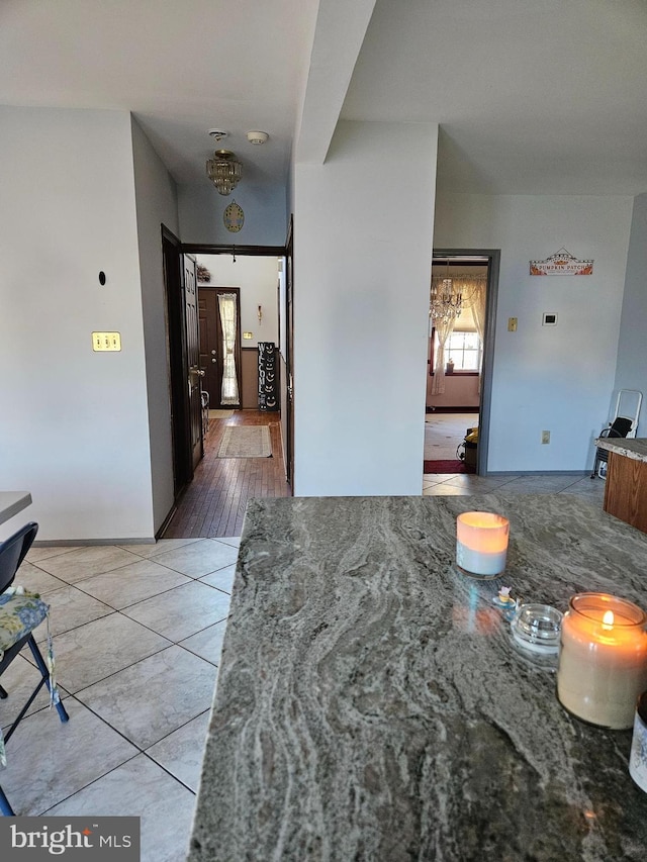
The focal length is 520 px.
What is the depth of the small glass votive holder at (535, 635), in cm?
83.3
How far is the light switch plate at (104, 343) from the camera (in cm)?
315.4
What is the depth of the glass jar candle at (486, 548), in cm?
103.1
